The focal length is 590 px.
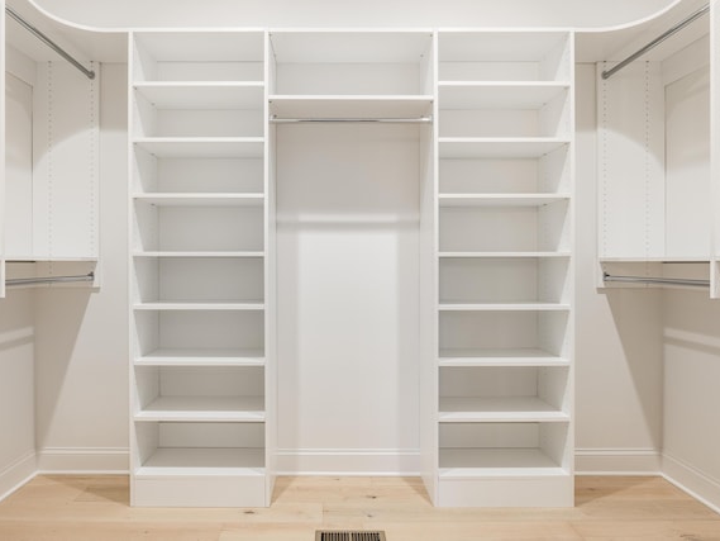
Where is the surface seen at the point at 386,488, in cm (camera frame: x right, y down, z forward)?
(14, 113, 308)

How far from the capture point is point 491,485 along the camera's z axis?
2852 mm

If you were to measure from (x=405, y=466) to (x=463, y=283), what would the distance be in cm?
106

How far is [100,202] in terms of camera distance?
10.7 feet

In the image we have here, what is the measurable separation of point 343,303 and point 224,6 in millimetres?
1769

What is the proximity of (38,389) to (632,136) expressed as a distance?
11.7 feet

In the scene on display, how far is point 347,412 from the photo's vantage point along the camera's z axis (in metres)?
3.28

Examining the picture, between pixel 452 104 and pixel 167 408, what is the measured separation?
7.12 ft

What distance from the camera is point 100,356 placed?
3.28 metres

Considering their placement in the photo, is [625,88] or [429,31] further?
[625,88]

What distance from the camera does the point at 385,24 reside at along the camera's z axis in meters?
3.30

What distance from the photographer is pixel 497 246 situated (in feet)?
10.8

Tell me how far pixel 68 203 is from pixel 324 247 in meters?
1.43

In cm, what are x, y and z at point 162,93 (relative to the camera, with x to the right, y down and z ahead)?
(-97, -87, 290)

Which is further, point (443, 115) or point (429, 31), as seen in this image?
point (443, 115)

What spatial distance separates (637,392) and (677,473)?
0.45m

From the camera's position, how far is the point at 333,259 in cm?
327

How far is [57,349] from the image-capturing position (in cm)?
327

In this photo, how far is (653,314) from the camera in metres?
3.30

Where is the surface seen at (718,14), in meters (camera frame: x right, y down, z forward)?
(1.41, -1.01, 2.34)
